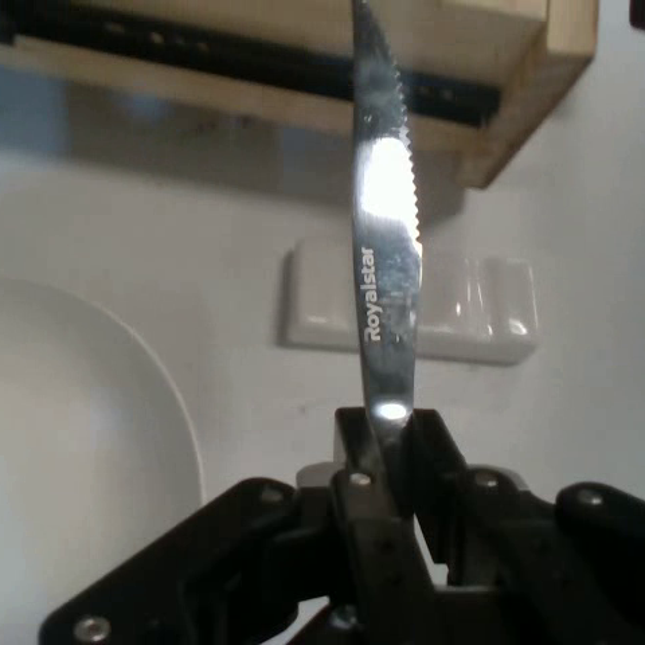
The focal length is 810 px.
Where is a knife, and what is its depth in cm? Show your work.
Location: (389, 251)
Edges: (354, 256), (421, 255)
Span in pixels = √((421 - 354)² + (256 - 255)²) = 67 px
Actual span ≈ 1.5 cm
Distance = focal length × actual span / span in pixels = 810 × 1.5 / 67 = 18.1 cm
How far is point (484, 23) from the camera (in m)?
0.270
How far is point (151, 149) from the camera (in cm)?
36.9
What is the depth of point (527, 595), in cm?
10.1
